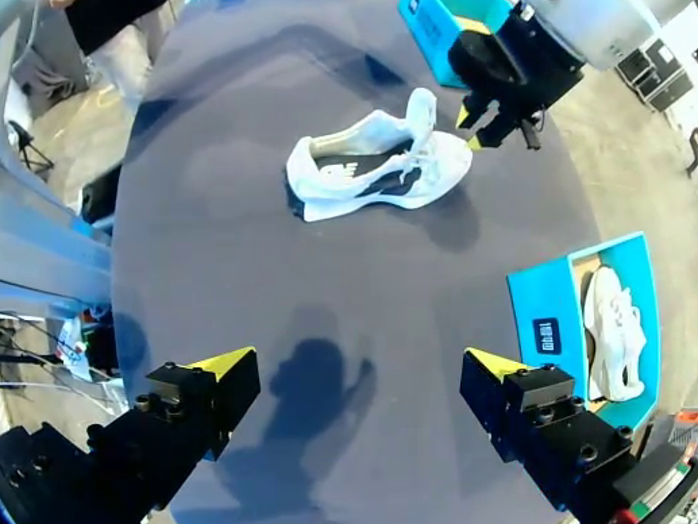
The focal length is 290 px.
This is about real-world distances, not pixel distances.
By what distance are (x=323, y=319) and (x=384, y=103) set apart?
15.37 inches

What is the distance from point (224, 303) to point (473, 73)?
1.276ft

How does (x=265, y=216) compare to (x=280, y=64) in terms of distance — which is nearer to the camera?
(x=265, y=216)

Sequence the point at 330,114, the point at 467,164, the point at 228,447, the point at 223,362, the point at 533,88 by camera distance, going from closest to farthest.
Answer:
1. the point at 223,362
2. the point at 533,88
3. the point at 228,447
4. the point at 467,164
5. the point at 330,114

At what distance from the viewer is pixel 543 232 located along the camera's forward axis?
0.446 metres

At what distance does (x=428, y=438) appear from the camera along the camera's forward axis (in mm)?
353

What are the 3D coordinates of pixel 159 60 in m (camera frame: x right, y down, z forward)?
(-0.471, -0.480, 0.443)

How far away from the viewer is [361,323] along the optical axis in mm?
380

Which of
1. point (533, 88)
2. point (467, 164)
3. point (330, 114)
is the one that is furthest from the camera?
point (330, 114)

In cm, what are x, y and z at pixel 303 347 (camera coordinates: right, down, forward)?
(-6.2, 11.5, 36.5)

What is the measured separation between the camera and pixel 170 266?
364mm

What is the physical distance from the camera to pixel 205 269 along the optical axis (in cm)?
37.0

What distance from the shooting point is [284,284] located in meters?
0.379

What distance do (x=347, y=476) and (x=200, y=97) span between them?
69.4 centimetres

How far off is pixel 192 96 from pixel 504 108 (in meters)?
0.536

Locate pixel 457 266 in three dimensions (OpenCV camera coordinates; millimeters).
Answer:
(164, 8, 411)

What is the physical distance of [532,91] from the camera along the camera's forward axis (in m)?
0.170

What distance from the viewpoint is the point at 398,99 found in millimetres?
468

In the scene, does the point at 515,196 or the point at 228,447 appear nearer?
the point at 228,447

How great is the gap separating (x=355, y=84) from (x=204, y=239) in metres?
0.389

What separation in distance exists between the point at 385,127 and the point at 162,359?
45.3cm

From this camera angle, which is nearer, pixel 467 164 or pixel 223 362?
pixel 223 362

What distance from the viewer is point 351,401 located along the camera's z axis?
0.356 meters
